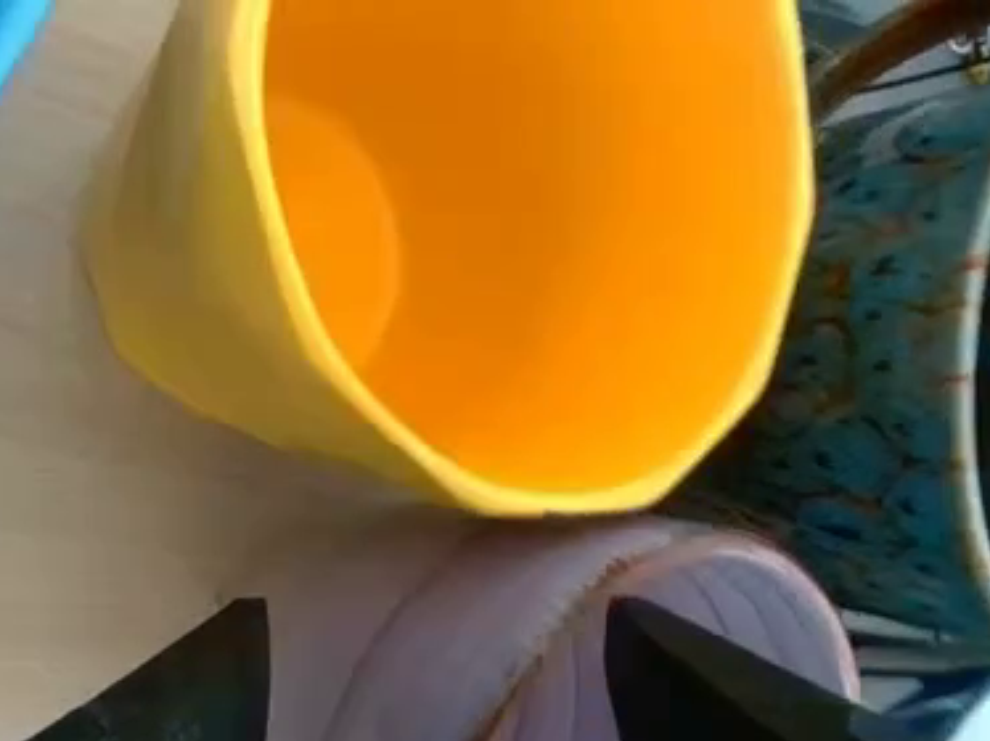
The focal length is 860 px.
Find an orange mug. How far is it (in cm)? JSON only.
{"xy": [446, 215], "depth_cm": 17.2}
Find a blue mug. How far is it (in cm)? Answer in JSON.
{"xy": [959, 459], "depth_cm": 12.3}
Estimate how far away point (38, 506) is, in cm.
16.3
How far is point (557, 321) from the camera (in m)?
0.150
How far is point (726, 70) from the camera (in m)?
0.124
